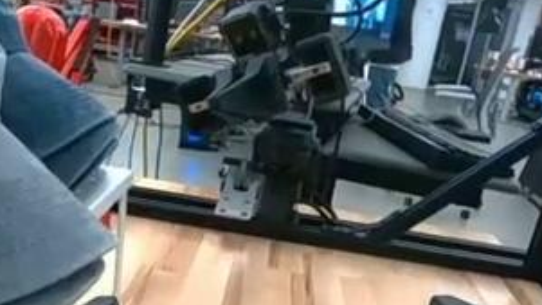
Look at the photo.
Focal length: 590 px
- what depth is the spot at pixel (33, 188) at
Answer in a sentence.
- From the viewpoint of this photo, the spot at pixel (33, 188) is 0.221 m away.
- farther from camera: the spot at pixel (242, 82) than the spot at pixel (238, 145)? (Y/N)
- N
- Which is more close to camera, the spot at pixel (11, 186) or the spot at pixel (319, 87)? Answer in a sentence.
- Measured from the camera, the closer of the spot at pixel (11, 186) and the spot at pixel (319, 87) is the spot at pixel (11, 186).
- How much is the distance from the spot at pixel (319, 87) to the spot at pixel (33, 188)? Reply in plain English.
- Straight-line distance, the spot at pixel (319, 87) to the spot at pixel (33, 188): 0.401 m.
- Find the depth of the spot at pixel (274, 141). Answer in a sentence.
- In camera coordinates, the spot at pixel (274, 141) has a depth of 0.664 m.
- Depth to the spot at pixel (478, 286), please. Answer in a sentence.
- Seen from the camera, the spot at pixel (478, 286) lies at a depth of 0.627 m.
